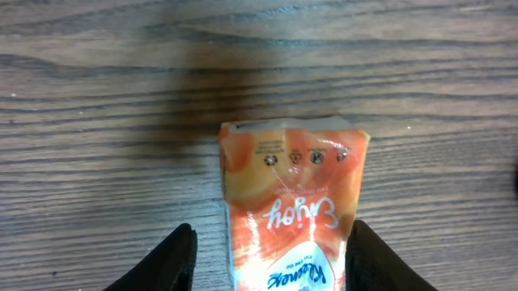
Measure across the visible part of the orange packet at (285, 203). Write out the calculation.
Actual span ≈ 4.7 cm
Endpoints: (226, 203), (356, 203)
Span in pixels = 356 − 226 = 130 px
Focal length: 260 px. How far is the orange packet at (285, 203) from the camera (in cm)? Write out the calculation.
Depth = focal length × actual span ÷ span in pixels = 260 × 4.7 ÷ 130 = 9.4 cm
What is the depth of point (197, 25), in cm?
9.7
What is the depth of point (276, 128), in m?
0.090
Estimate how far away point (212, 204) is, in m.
0.122
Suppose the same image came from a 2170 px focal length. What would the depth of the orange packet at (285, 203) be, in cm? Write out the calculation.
Depth = focal length × actual span ÷ span in pixels = 2170 × 4.7 ÷ 130 = 78.5 cm
